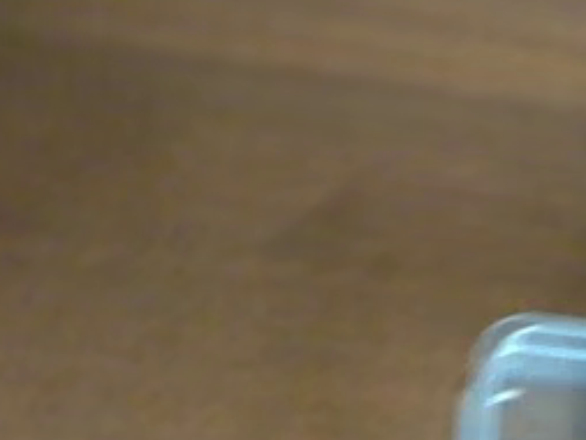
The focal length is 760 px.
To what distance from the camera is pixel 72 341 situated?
0.39 m

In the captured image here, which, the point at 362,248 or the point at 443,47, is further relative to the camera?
the point at 443,47

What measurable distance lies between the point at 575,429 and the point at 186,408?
197 mm

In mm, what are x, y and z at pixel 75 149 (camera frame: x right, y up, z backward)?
(-112, 36, -427)

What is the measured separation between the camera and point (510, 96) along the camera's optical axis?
0.43m

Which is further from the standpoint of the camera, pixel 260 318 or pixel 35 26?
pixel 35 26

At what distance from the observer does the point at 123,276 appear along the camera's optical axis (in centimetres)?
40.2

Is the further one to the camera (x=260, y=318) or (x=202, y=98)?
(x=202, y=98)

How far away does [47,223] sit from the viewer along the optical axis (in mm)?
413

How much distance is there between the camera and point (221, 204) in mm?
414

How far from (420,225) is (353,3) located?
0.474 feet

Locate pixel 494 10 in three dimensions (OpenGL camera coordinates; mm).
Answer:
(123, 128, -453)

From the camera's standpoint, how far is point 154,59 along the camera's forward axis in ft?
1.46

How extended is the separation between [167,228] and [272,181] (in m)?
0.06

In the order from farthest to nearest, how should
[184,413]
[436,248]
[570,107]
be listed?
[570,107]
[436,248]
[184,413]

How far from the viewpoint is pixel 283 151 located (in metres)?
0.42

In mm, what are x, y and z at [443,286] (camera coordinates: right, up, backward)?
(81, -35, -394)

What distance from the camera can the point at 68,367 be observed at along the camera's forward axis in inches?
15.20

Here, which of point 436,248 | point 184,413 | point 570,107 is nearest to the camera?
point 184,413

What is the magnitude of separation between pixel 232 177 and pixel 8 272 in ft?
0.40

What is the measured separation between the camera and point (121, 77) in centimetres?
44.2

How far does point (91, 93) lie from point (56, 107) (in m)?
0.02

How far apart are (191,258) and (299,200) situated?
0.212ft
